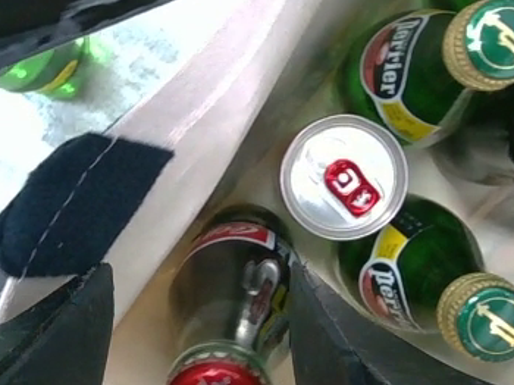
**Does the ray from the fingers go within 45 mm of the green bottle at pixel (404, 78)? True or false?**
false

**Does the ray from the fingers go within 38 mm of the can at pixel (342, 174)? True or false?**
false

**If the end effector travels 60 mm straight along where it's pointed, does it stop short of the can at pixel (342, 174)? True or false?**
true

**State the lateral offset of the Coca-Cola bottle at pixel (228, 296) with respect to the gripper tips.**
I'd say 9 mm right.

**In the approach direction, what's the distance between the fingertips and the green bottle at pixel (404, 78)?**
It's 108 mm.

